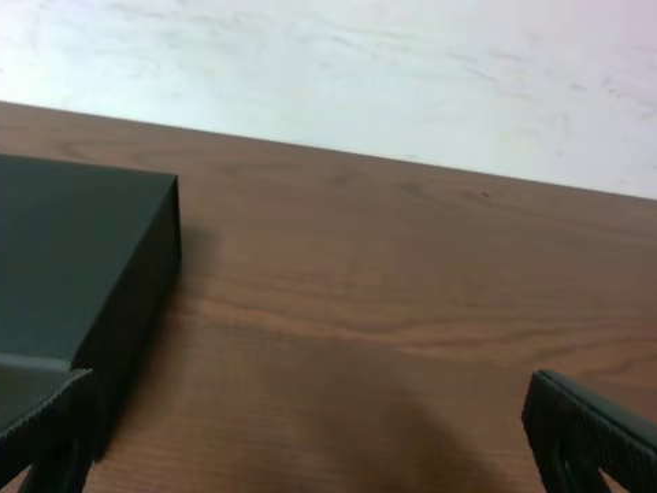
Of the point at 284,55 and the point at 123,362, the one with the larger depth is the point at 284,55.
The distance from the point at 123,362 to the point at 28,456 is 8 inches.
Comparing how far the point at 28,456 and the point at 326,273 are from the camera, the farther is the point at 326,273.
